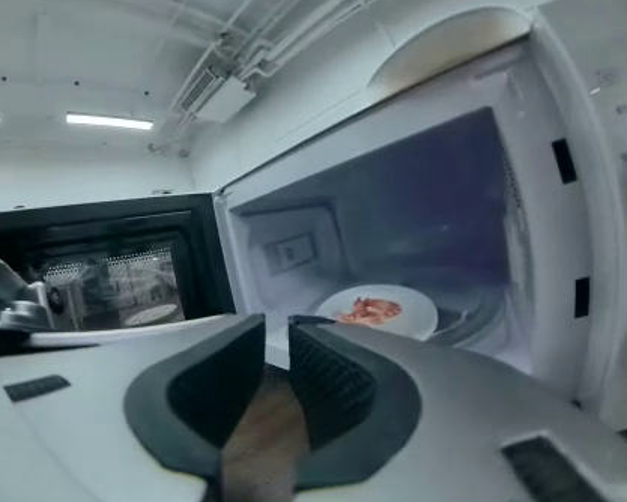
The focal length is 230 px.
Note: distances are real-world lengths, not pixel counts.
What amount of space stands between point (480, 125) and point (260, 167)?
0.612ft

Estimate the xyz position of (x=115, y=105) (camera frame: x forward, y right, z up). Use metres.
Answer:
(2.104, -2.905, 2.033)

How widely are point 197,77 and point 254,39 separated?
0.871m

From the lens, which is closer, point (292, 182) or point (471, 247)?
point (292, 182)

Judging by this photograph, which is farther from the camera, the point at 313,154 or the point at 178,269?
the point at 178,269

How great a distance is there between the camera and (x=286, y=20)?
166.5 cm

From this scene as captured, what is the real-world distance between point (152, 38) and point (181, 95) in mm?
823

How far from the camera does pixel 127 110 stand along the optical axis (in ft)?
7.587

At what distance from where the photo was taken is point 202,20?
1455mm

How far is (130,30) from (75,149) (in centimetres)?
228.4

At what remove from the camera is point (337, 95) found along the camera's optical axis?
6.625 feet

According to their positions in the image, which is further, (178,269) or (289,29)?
(289,29)

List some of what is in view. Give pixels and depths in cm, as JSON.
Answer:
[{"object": "plate", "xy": [412, 311], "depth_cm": 23.4}]

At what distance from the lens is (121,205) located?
18.0 cm

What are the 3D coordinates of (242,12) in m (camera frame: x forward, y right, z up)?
(1.528, -0.681, 2.544)

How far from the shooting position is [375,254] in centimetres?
44.0

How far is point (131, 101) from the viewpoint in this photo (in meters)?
2.181

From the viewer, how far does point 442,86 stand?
0.351 ft
